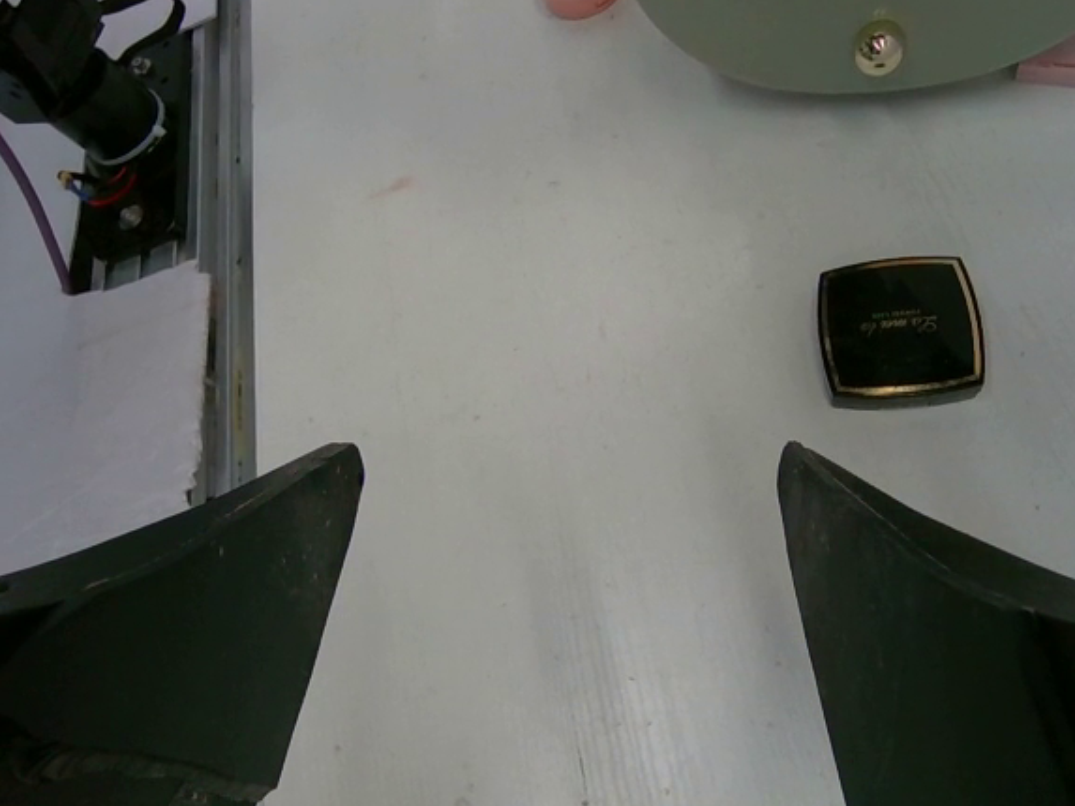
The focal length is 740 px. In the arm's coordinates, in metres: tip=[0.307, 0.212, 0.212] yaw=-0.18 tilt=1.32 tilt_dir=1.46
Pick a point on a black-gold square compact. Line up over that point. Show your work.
Black-gold square compact: at (901, 321)
Spot straight below the gripper: (692, 598)
Error right in the picture ≈ 0.100 m
Error up in the picture ≈ 0.112 m
Picture right, in the arm's axes = (cos(yaw), sin(yaw)) = (cos(-0.18), sin(-0.18)) = (0.984, -0.179)
Picture up, in the arm's axes = (-sin(yaw), cos(yaw)) = (0.179, 0.984)
Move = error right × picture right + error up × picture up = 0.100 × (0.984, -0.179) + 0.112 × (0.179, 0.984) = (0.118, 0.092) m
New position = tip + move = (0.307, 0.212) + (0.118, 0.092) = (0.425, 0.304) m
Distance to move = √(0.118² + 0.092²) = 0.150 m
Lined up before the move (within 0.02 m)? 0.150 ≥ 0.02, so no
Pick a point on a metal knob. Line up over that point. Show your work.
Metal knob: at (880, 49)
Spot straight below the gripper: (692, 598)
Error right in the picture ≈ 0.104 m
Error up in the picture ≈ 0.226 m
Picture right, in the arm's axes = (cos(yaw), sin(yaw)) = (cos(-0.18), sin(-0.18)) = (0.984, -0.179)
Picture up, in the arm's axes = (-sin(yaw), cos(yaw)) = (0.179, 0.984)
Move = error right × picture right + error up × picture up = 0.104 × (0.984, -0.179) + 0.226 × (0.179, 0.984) = (0.143, 0.204) m
New position = tip + move = (0.307, 0.212) + (0.143, 0.204) = (0.450, 0.416) m
Distance to move = √(0.143² + 0.204²) = 0.249 m
Lined up before the move (within 0.02 m)? 0.249 ≥ 0.02, so no
